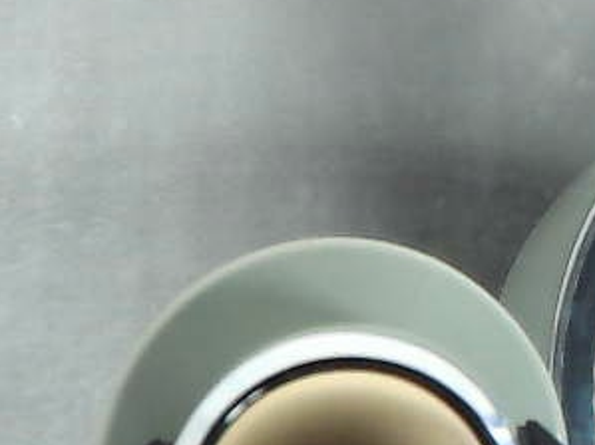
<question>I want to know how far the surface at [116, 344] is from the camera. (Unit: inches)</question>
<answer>16.2in</answer>
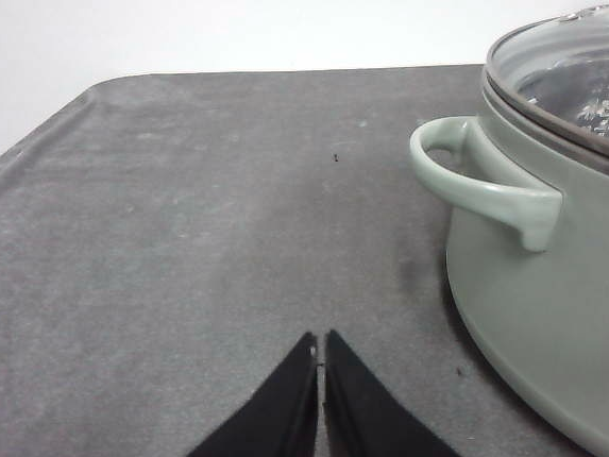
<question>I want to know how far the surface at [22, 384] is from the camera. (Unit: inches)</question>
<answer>10.7in</answer>
